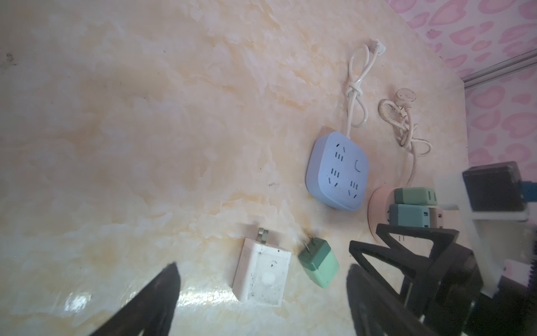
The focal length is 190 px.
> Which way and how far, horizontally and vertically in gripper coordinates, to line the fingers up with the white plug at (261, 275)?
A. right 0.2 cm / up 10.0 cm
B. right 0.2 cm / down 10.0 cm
B
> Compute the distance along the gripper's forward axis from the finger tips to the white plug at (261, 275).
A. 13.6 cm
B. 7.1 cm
B
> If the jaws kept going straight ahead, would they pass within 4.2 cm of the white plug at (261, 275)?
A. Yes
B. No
B
